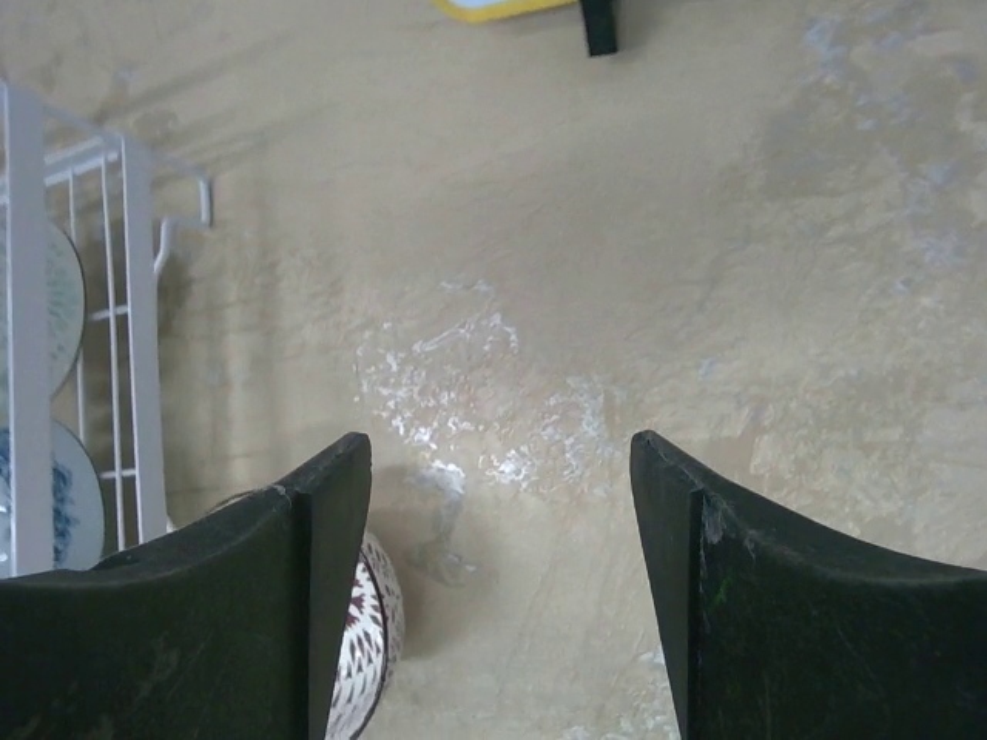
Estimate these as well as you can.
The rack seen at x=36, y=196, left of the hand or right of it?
left

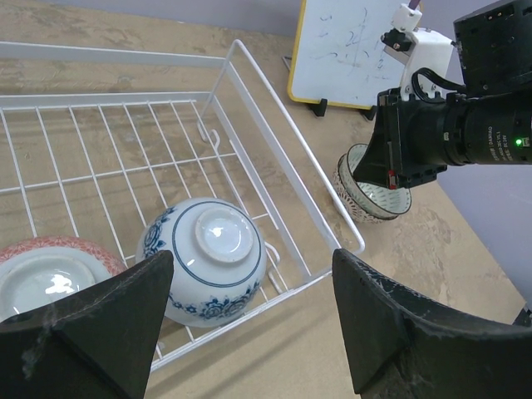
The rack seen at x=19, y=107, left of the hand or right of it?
left

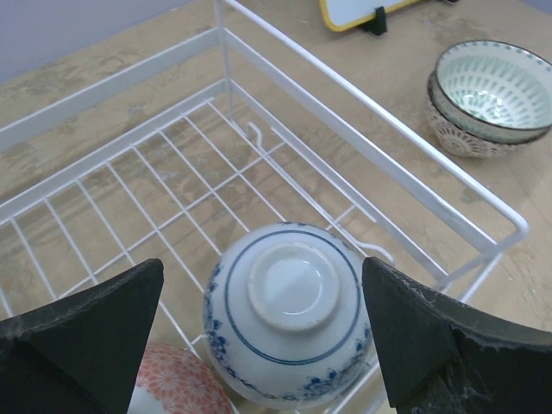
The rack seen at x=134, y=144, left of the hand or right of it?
left

